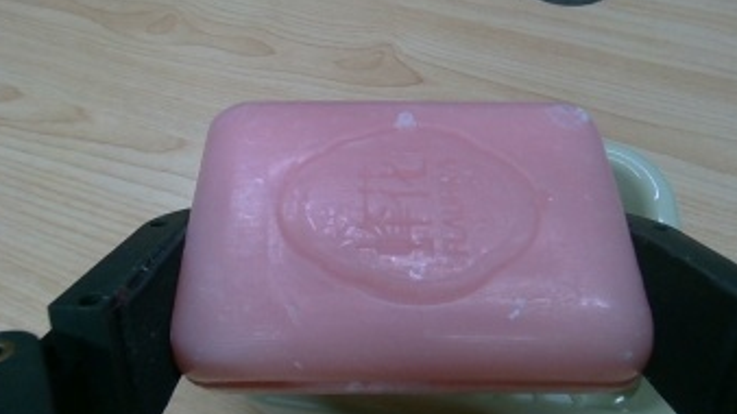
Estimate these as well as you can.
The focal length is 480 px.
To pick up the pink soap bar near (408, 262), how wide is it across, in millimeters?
My estimate is 48mm.
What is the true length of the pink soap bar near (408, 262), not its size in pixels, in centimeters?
7.1cm.
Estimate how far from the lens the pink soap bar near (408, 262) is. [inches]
Its depth is about 2.8in.
